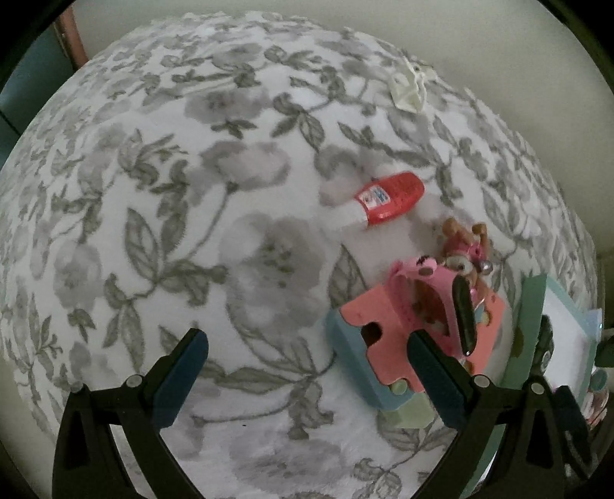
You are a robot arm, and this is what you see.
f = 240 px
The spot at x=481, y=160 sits 180 mm from the camera.
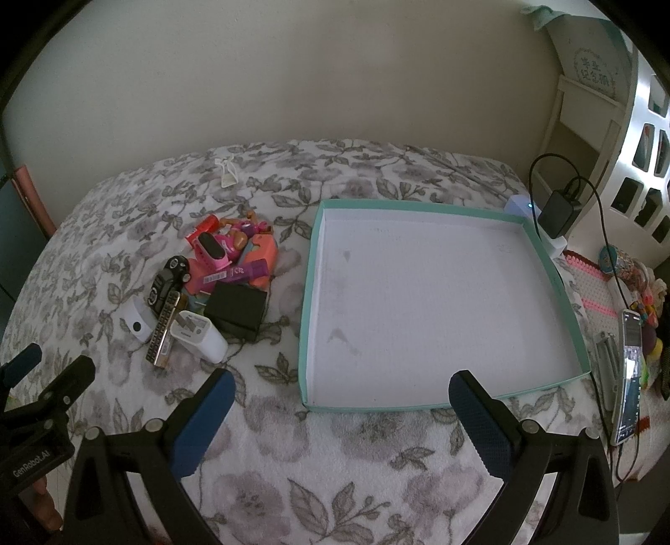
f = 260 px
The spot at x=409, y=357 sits 218 mm from the camera.
